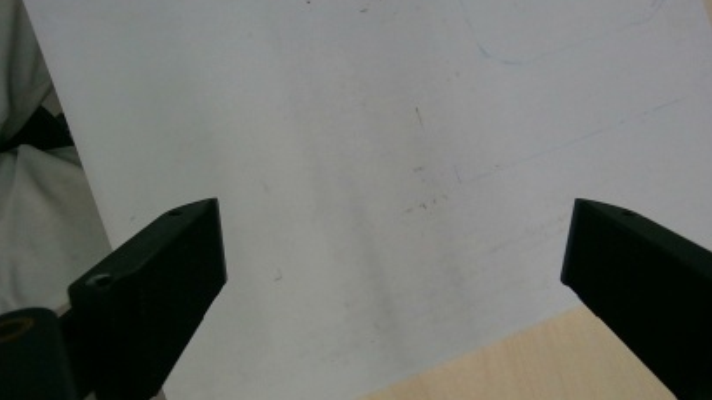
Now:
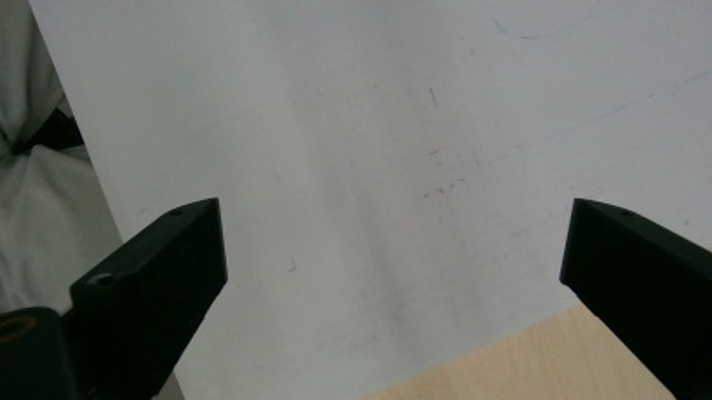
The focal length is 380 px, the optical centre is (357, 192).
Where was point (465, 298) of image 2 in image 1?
[444, 309]
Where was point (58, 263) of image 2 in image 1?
[45, 265]
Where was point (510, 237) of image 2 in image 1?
[489, 252]
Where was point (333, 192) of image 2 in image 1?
[320, 204]
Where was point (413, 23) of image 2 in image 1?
[401, 44]
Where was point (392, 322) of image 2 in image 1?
[374, 331]
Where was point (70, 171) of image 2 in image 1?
[60, 173]
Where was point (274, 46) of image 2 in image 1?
[267, 62]
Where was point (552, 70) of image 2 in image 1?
[533, 93]
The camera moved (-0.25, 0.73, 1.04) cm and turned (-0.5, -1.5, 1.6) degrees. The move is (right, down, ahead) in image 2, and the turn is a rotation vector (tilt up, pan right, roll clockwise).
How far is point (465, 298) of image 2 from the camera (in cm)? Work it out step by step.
Match in image 1: (444, 309)
Lens distortion: small
Without the rotation = (444, 309) rotated by (0.5, 1.5, -1.6) degrees = (458, 304)
Shift in x = 458 - 465 = -7 px, too small to triangulate
Depth ~ 27.0 cm
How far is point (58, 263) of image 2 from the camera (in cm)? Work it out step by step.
Match in image 1: (45, 265)
Lens distortion: small
Without the rotation = (45, 265) rotated by (0.5, 1.5, -1.6) degrees = (64, 268)
Shift in x = 64 - 58 = 6 px, too small to triangulate
Depth ~ 36.4 cm
